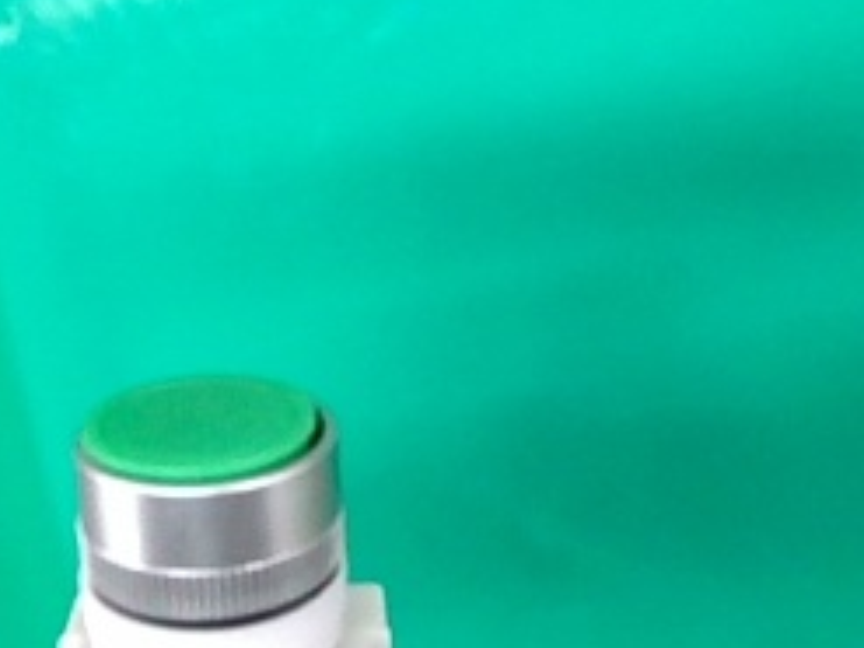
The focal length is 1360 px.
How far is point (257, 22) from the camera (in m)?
0.275
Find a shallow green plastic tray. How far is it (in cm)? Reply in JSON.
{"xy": [669, 82], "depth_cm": 27.2}
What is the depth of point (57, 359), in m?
0.295
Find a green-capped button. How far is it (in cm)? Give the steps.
Location: (180, 432)
Endpoints: (85, 432), (316, 432)
Span in the image = 316 - 85 = 231 px
Physical span: about 2.4 cm
Depth = focal length * physical span / span in the image = 1360 * 2.4 / 231 = 14.1 cm
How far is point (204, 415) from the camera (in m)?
0.145
